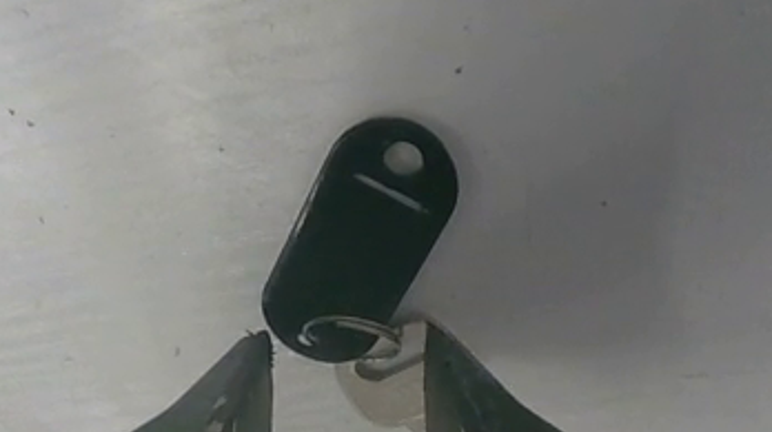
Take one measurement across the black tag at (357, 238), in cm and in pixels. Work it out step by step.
True size: about 2.1 cm
Endpoints: (303, 211), (418, 268)
Apparent size = sqrt((418 - 303)^2 + (268 - 211)^2) = 128 px
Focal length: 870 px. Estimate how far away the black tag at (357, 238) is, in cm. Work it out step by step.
Distance = focal length * true size / apparent size = 870 * 2.1 / 128 = 14.3 cm
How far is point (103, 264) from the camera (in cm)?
15.8
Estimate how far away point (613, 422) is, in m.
0.158
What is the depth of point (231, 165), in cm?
14.3
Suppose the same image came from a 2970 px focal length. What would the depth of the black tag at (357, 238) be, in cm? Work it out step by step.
Distance = focal length * true size / apparent size = 2970 * 2.1 / 128 = 48.7 cm
